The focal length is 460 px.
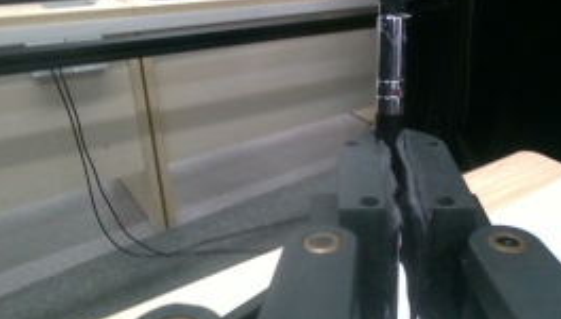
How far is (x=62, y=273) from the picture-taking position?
1.492m

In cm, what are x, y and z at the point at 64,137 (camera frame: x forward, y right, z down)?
(131.4, -56.6, -6.2)

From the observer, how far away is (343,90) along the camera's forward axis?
1.809 metres

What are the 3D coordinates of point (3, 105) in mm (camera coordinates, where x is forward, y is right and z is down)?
(1212, -664, -134)

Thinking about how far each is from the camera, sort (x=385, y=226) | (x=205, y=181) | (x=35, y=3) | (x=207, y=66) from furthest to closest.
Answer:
(x=205, y=181) → (x=207, y=66) → (x=35, y=3) → (x=385, y=226)

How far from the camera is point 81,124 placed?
1.331 meters

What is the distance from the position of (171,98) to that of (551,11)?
113.3cm

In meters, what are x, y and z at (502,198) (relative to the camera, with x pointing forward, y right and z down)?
(0.556, 0.282, 0.051)

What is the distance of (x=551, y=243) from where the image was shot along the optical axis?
45.0cm

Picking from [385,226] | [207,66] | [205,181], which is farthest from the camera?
[205,181]

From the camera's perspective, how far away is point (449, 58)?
140.5 centimetres

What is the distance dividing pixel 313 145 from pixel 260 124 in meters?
0.384

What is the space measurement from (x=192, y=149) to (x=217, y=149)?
21.5cm

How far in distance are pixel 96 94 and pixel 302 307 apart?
136.9 centimetres

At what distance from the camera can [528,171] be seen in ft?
2.034

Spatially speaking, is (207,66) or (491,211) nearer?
(491,211)

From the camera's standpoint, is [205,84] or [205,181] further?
[205,181]

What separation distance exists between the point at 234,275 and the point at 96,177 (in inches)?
41.32

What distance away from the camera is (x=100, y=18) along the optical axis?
46.90 inches

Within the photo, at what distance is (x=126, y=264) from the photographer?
151.1 cm

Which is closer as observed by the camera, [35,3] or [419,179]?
[419,179]

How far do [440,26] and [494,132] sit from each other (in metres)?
0.402

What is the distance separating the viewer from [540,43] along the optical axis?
120.8 cm
